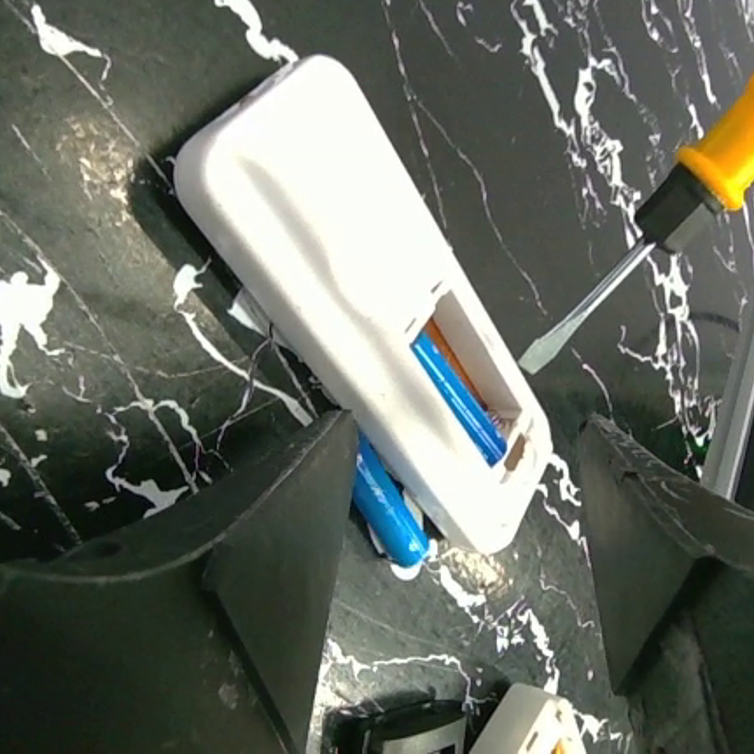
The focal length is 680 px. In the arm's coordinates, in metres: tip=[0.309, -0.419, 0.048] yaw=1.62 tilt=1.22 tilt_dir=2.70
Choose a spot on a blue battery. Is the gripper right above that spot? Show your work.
Blue battery: at (462, 403)
Spot straight below the gripper: (412, 427)
Offset right in the picture ≈ 0.017 m
Offset up in the picture ≈ 0.006 m
Picture right, in the arm's axes = (cos(yaw), sin(yaw)) = (cos(1.62), sin(1.62)) = (-0.049, 0.999)
Picture up, in the arm's axes = (-sin(yaw), cos(yaw)) = (-0.999, -0.049)
Move = offset right × picture right + offset up × picture up = 0.017 × (-0.049, 0.999) + 0.006 × (-0.999, -0.049) = (-0.007, 0.017) m
Target = tip + move = (0.309, -0.419) + (-0.007, 0.017) = (0.302, -0.402) m
Distance to move = √((-0.007)² + 0.017²) = 0.018 m
Lined up (within 0.02 m)? 0.018 < 0.02, so yes
